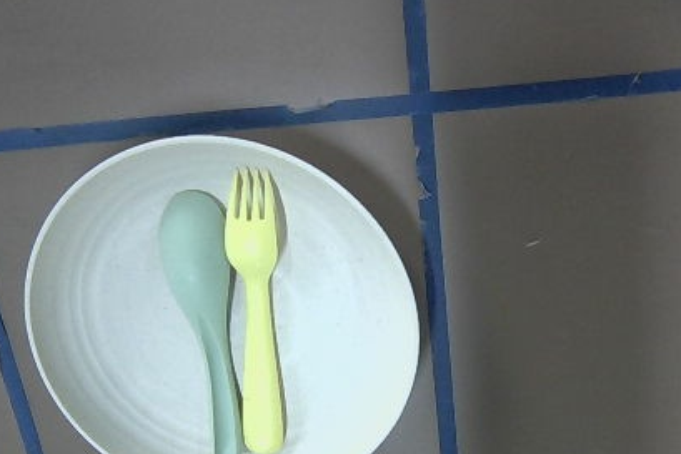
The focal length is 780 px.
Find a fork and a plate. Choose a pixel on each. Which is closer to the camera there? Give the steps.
Fork: at (253, 205), depth ≈ 37.8 cm
Plate: at (115, 350), depth ≈ 41.8 cm
Compare the depths: 37.8 < 41.8
Answer: fork
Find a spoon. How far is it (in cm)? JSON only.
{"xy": [197, 268], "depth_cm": 38.5}
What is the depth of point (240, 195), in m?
0.38
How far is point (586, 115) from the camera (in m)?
0.37
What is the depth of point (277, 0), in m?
0.36
